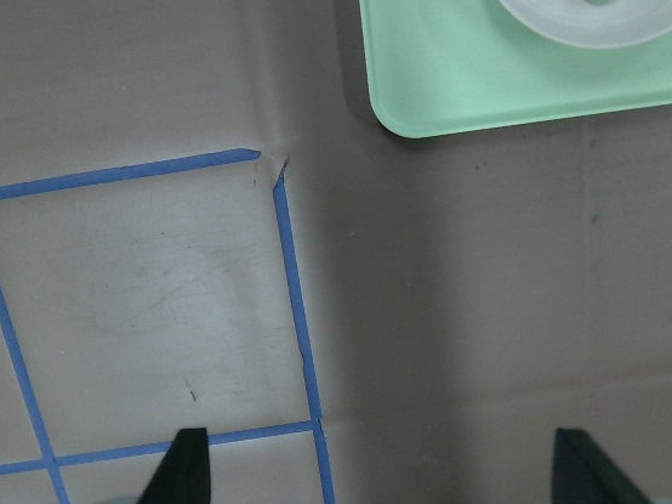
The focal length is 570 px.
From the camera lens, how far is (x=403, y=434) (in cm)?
50.3

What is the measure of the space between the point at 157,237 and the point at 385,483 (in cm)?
29.9

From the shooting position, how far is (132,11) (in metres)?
0.400

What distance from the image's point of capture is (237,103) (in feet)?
1.381

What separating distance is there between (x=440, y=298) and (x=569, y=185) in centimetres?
13.4

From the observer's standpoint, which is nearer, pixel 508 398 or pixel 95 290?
pixel 95 290

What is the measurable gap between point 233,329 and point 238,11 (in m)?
0.244

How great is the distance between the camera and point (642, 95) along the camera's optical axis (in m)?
0.432

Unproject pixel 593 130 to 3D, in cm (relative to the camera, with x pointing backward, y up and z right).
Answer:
(-43.8, 9.3, 19.8)

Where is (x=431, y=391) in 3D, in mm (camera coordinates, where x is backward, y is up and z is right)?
(-493, -121, 83)

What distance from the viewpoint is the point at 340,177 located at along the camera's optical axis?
43.9 centimetres

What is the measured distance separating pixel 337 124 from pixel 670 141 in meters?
0.259

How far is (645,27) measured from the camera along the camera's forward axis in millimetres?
414

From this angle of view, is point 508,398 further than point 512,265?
Yes

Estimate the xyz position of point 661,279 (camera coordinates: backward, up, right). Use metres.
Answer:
(-0.474, -0.023, 0.271)

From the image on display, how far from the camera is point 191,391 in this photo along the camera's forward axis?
0.483m

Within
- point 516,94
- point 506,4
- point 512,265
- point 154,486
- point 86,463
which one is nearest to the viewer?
point 154,486

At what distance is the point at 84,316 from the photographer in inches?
18.10

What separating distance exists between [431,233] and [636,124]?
17.6cm

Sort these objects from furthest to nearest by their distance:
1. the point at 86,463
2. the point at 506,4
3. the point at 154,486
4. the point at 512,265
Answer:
the point at 86,463 > the point at 512,265 > the point at 506,4 > the point at 154,486

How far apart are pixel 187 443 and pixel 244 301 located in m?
0.344

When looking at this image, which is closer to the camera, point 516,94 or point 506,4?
point 506,4

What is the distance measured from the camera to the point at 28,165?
426 mm
